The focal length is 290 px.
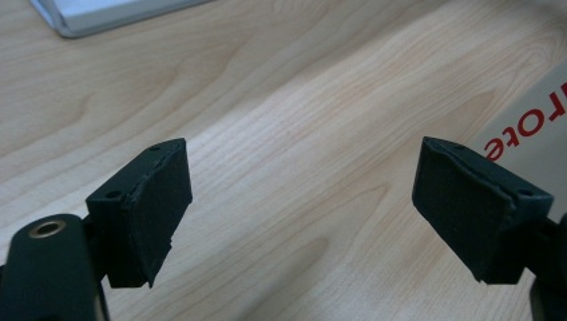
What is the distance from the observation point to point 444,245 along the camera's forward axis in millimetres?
149

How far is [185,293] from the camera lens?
0.114 metres

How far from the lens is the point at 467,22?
0.289 m

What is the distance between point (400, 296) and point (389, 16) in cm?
23.3

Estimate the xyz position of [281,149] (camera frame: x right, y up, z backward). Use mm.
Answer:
(-1, 6, -159)

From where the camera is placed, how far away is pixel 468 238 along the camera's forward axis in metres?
0.077

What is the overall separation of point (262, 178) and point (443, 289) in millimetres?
101

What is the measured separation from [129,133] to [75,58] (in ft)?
0.198

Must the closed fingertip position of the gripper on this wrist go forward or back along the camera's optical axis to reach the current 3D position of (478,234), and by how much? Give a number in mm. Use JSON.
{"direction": "back", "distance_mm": 38}

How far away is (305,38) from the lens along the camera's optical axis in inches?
8.45

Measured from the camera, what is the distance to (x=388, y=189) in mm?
160

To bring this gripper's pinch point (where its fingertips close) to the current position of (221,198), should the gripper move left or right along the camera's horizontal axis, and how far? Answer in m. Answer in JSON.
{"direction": "left", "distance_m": 0.039}

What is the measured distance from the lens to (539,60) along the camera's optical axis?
27.7 centimetres

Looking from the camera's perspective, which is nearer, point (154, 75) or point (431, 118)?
point (154, 75)

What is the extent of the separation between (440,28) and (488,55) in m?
0.049

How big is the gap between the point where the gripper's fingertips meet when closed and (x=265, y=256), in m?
0.047

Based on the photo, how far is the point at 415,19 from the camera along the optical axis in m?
0.267

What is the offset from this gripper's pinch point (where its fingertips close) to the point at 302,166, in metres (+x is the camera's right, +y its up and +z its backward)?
(0.000, -0.001, -0.045)

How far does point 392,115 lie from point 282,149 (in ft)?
0.271

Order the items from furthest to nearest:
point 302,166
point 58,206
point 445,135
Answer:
point 445,135 → point 302,166 → point 58,206

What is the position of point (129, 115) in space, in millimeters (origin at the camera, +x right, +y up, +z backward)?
(-80, 23, -150)

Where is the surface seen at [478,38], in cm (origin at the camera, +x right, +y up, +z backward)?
(18.6, 11.8, -27.6)

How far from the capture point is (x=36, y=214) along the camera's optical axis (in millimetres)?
117

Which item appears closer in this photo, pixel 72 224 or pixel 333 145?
pixel 72 224

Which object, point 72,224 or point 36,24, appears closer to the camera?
point 72,224

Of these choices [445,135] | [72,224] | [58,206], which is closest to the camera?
[72,224]

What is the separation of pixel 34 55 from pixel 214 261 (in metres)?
0.149
